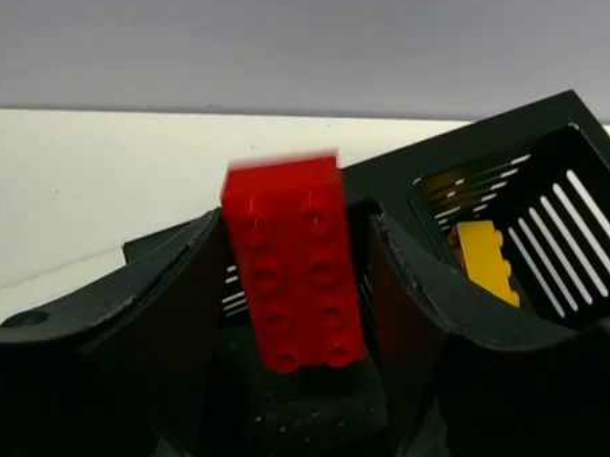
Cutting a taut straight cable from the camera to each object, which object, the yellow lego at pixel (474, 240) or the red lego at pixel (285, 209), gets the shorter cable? the red lego
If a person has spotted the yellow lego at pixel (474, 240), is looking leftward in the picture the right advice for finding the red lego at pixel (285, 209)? yes
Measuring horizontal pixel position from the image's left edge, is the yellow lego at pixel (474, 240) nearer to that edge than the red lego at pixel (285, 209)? no
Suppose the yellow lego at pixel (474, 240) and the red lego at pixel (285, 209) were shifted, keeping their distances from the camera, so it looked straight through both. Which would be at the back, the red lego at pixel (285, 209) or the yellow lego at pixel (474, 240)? the yellow lego
